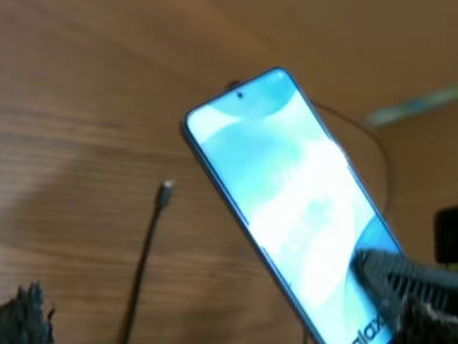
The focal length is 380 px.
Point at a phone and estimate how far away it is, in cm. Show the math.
Location: (273, 159)
Opposite edges: (229, 91), (389, 340)
Span in the image = sqrt((389 - 229)^2 + (340 - 91)^2) = 296 px
True span: about 15.7 cm
Distance from the camera = focal length * true span / span in the image = 380 * 15.7 / 296 = 20.2 cm
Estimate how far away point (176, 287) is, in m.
0.366
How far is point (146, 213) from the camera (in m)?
0.362
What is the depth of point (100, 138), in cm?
34.5
